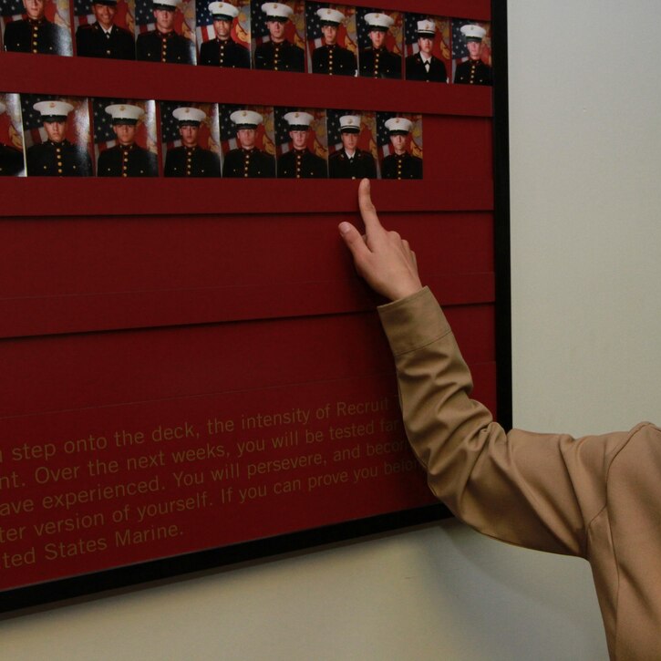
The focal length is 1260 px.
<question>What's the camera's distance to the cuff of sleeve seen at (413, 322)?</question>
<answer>226.1 cm</answer>
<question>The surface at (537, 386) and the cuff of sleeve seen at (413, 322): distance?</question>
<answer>42.7 cm</answer>
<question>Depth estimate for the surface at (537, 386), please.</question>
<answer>259.3 cm</answer>
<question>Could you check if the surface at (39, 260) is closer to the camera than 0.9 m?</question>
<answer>no</answer>
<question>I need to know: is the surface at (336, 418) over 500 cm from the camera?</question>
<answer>no</answer>
